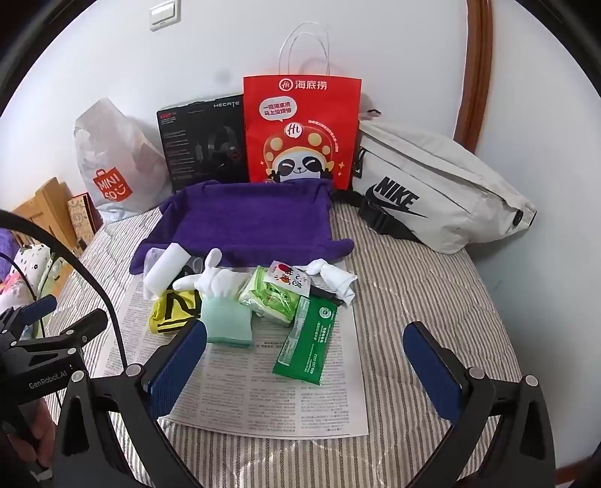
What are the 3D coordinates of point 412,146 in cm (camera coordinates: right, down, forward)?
(19.9, -20.1, 36.2)

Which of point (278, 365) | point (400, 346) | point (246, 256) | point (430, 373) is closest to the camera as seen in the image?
point (430, 373)

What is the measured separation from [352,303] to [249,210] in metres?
0.291

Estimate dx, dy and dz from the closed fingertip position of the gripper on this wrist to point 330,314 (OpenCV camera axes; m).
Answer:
(0.033, 0.044, 0.177)

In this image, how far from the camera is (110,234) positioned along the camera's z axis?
43.2 cm

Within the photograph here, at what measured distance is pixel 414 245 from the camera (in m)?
0.418

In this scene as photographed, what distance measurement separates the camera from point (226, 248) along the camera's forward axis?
13.70 inches

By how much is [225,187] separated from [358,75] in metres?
0.416

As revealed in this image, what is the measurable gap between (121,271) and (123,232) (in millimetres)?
149

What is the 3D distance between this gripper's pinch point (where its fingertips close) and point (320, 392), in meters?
0.157

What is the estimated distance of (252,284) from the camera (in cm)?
29.4

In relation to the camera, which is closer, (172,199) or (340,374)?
(340,374)

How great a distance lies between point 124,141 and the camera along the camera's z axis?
1.118 feet

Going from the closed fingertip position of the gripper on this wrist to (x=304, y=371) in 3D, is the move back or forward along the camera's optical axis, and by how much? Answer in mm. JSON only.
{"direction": "forward", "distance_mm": 113}

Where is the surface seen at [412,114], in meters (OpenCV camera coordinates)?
(0.285, -0.372, 0.484)

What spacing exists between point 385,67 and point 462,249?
46.7 centimetres

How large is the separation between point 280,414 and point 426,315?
246mm

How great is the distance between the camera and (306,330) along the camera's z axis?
10.99 inches

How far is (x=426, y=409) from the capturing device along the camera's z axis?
0.206 meters

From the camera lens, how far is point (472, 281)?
0.355 metres

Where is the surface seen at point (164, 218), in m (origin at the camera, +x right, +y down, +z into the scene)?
(-0.289, -0.076, 0.408)

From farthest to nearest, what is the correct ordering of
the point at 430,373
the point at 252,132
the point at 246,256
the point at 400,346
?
the point at 252,132 > the point at 246,256 > the point at 400,346 > the point at 430,373

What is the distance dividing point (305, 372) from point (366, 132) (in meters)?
0.430

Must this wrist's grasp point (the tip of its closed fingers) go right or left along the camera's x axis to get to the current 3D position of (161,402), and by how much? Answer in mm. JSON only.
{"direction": "left", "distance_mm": 51}

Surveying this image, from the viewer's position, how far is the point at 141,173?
0.415 m

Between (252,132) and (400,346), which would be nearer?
(400,346)
